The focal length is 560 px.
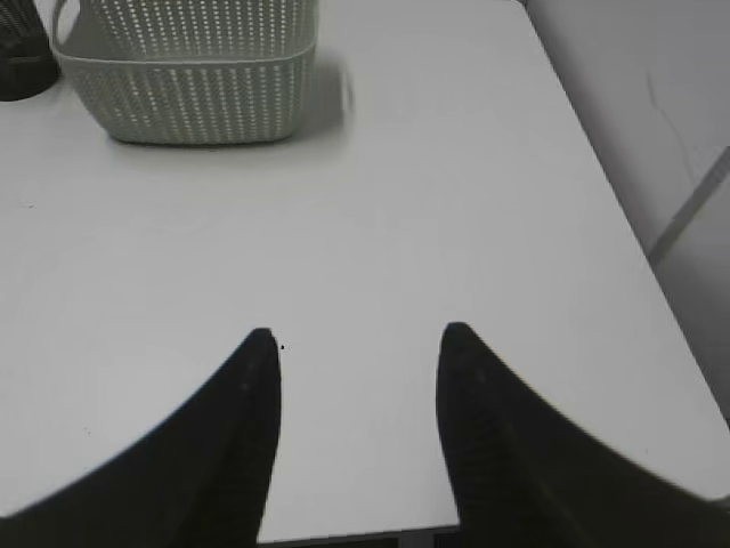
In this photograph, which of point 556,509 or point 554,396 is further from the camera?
point 554,396

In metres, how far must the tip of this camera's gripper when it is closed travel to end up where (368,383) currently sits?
0.246

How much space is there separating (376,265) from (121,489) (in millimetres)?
355

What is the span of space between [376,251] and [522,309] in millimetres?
114

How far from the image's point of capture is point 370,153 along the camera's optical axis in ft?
1.623

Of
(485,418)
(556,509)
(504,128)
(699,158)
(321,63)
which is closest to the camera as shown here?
(556,509)

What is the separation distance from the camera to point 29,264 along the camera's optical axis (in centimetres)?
40.9

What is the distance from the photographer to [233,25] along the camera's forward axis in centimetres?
54.5

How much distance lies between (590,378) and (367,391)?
5.73 inches

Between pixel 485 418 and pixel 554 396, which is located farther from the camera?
pixel 554 396

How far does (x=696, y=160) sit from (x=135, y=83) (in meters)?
0.429

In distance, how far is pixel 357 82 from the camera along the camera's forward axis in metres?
0.559

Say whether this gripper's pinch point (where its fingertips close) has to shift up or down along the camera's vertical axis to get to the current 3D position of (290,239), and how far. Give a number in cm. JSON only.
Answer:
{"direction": "up", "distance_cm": 3.6}

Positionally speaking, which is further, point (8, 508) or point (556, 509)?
point (8, 508)

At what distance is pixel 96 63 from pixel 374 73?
0.858 ft

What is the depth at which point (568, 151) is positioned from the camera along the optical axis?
50.4cm

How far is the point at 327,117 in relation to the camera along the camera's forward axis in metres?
0.524

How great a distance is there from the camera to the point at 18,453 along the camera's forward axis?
1.073 ft

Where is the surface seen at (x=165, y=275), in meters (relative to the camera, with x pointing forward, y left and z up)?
(0.407, 0.146, -0.017)

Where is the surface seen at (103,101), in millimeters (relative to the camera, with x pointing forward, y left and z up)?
(445, 208, 119)

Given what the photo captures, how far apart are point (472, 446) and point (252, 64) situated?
386 millimetres

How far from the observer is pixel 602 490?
65 millimetres

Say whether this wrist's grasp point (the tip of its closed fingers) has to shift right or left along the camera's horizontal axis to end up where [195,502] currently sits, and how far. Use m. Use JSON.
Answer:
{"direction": "left", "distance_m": 0.018}

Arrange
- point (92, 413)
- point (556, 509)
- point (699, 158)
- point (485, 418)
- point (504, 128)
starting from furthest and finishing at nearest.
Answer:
1. point (504, 128)
2. point (699, 158)
3. point (92, 413)
4. point (485, 418)
5. point (556, 509)

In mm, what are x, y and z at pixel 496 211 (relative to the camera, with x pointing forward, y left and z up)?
(456, -105, 33)

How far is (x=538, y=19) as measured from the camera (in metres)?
0.664

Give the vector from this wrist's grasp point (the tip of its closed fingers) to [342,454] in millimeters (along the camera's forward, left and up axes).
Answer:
(211, 13, -94)
